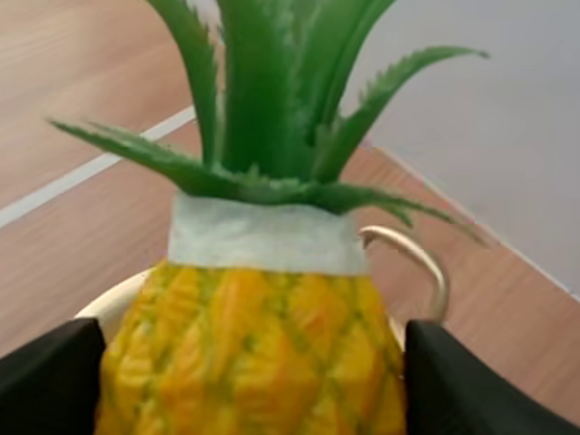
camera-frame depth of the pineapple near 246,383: 93 mm
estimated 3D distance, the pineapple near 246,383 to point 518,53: 239 mm
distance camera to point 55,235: 374 mm
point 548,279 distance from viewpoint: 357 mm
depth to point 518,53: 278 mm
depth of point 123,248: 369 mm
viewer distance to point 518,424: 79 mm
